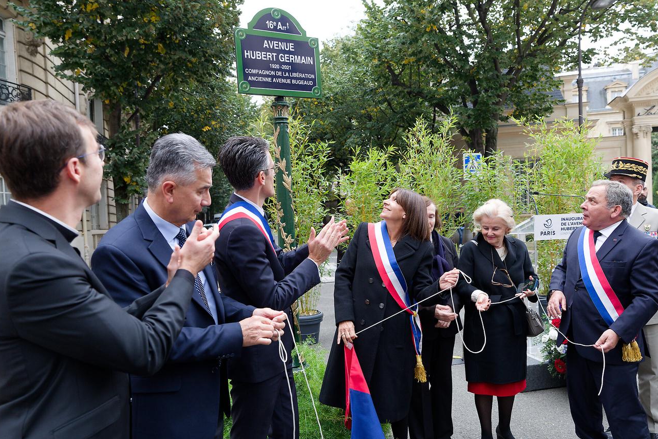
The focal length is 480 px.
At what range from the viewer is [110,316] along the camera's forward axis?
127 centimetres

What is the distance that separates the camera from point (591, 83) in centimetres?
4978

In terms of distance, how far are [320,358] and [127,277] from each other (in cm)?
274

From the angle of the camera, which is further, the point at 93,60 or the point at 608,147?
the point at 608,147

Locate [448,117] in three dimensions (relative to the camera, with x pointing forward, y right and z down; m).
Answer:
(12.81, 3.19, -2.72)

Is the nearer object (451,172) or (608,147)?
(451,172)

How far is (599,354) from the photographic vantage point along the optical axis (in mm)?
3137

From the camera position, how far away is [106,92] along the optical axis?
35.8 feet

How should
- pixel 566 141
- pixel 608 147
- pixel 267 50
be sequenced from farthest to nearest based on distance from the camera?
pixel 608 147 > pixel 566 141 > pixel 267 50

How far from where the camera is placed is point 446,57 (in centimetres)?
1432

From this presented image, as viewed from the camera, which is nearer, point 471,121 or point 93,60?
point 93,60

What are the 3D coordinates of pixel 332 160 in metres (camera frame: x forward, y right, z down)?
(22.45, 0.17, -2.76)

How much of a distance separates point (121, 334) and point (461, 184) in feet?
21.7

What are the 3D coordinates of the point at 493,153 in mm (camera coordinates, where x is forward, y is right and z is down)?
(11332, 3874, -1555)

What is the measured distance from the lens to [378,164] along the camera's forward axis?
667cm

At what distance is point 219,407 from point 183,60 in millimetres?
10889

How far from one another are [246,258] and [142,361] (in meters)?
0.92

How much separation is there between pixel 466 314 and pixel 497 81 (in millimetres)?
11792

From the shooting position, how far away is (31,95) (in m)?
14.0

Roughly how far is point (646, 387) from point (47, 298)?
418cm

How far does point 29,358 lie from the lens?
1217 mm

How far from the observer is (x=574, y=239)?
3.52 meters

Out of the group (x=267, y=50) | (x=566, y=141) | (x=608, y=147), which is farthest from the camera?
(x=608, y=147)
